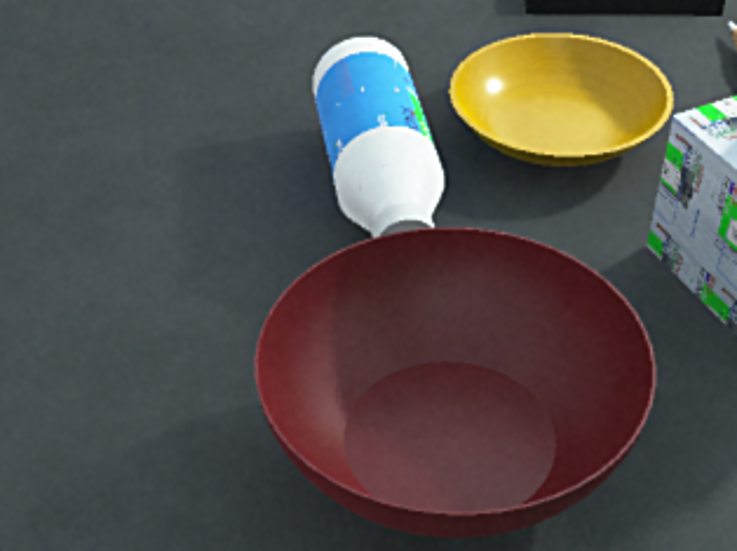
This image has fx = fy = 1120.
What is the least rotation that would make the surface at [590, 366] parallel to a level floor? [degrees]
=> 52
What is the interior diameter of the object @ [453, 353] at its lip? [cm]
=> 15.7
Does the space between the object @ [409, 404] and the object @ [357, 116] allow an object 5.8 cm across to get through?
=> no
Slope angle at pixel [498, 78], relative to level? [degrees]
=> 42
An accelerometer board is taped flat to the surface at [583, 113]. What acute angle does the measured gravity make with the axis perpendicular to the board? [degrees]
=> 1
